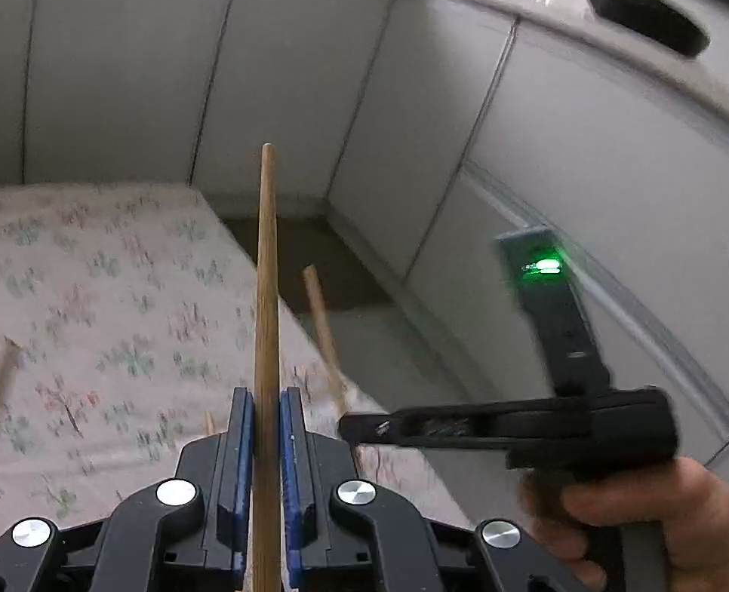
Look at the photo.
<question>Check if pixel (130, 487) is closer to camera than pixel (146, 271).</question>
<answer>yes</answer>
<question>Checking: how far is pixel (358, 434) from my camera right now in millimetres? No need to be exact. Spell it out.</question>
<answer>two hundred forty-six millimetres</answer>
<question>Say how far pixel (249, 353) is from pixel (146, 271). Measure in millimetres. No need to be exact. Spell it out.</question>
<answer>one hundred forty-six millimetres</answer>
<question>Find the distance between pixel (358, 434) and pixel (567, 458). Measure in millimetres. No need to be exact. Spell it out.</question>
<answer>one hundred twenty-one millimetres</answer>
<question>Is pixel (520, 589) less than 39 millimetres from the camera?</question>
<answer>no</answer>
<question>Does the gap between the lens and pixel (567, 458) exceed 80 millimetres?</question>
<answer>yes</answer>
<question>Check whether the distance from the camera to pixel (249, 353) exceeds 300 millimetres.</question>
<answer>yes</answer>
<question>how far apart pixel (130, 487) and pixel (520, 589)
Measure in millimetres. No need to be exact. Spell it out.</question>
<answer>two hundred ninety-two millimetres</answer>
